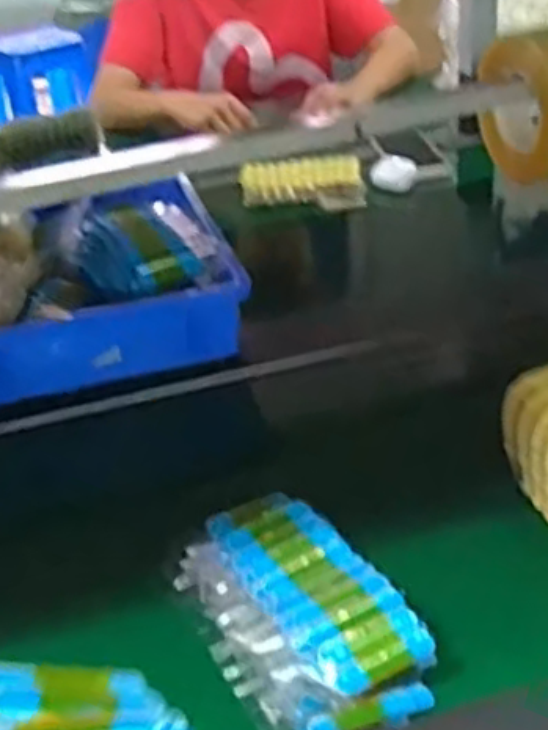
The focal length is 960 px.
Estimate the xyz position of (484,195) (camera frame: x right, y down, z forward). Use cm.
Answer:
(32.2, -26.1, 147.3)

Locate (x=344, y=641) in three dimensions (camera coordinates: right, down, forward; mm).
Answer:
(40, 157, 556)

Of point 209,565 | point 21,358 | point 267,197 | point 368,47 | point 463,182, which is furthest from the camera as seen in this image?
point 368,47

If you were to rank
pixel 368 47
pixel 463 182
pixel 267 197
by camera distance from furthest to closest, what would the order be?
pixel 368 47 → pixel 463 182 → pixel 267 197

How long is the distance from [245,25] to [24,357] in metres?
1.101

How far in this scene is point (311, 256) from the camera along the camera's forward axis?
5.941 ft

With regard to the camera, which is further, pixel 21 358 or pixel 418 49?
pixel 418 49

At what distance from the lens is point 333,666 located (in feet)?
1.789

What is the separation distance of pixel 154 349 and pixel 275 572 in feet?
1.021

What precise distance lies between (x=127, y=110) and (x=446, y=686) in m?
1.151

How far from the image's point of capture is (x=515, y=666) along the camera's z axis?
592mm

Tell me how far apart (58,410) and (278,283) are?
99.3cm

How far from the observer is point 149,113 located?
4.939ft

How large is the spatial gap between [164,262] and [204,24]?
0.979m

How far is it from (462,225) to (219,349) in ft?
2.397

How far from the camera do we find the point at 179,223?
3.292ft

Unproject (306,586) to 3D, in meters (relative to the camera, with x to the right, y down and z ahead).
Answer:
(0.020, 0.138, 0.608)

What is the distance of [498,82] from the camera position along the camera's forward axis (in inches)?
39.97

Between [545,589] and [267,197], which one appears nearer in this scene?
[545,589]

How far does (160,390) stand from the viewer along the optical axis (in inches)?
35.84

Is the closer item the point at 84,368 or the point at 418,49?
the point at 84,368

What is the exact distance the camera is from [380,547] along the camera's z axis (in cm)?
74.8

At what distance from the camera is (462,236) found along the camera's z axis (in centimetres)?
150.4
